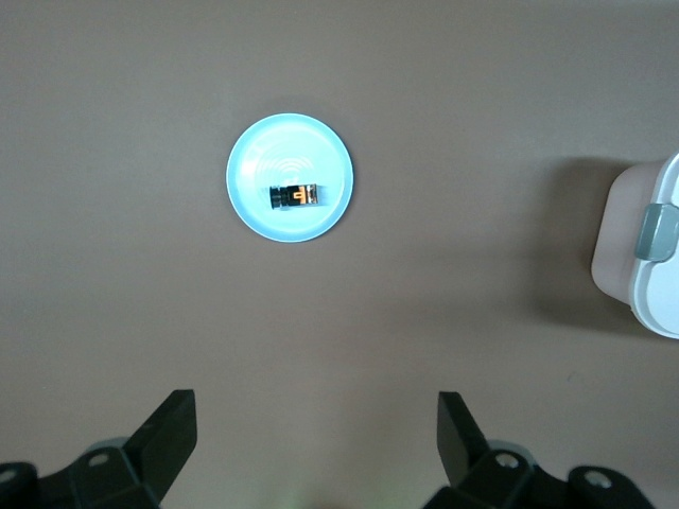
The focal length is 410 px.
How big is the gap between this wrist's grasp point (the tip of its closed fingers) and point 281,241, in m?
0.464

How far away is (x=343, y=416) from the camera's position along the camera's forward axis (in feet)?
2.202

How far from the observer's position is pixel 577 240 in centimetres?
61.7

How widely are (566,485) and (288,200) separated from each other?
0.520 meters

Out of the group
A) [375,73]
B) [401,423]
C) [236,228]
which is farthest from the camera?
[401,423]

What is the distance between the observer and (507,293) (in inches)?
24.91

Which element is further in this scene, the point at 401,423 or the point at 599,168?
the point at 401,423

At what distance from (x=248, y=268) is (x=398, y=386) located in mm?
303

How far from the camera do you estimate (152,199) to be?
0.625m

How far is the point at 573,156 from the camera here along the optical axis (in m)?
0.599

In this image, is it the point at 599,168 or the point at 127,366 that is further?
the point at 127,366

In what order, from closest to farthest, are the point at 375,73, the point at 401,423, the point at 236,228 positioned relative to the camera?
the point at 375,73 < the point at 236,228 < the point at 401,423

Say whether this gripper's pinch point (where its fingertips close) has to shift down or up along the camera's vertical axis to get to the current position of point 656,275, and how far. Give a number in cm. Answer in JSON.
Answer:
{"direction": "up", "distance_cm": 4.4}

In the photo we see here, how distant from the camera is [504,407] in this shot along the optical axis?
0.662m

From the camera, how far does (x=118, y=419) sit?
2.242ft

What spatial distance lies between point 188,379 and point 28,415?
0.935 feet

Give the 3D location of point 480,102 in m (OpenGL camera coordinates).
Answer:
(0.198, 0.227, -0.591)

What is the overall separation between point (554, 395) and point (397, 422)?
0.256 m

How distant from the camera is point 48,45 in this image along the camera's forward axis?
0.594 meters

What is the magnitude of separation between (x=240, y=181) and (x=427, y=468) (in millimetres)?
553

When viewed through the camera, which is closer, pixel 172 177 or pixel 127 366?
pixel 172 177

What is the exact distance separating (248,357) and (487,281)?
1.295 feet

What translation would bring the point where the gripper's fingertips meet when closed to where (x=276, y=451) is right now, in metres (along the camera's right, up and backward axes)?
(-0.101, -0.259, -0.520)

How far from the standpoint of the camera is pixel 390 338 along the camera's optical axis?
64.9cm

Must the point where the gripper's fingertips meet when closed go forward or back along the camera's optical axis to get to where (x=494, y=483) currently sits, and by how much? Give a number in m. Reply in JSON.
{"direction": "back", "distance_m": 0.069}

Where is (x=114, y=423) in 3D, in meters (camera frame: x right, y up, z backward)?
(-0.384, -0.277, -0.685)

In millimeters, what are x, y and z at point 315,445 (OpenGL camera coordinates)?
(-45, -311, -681)
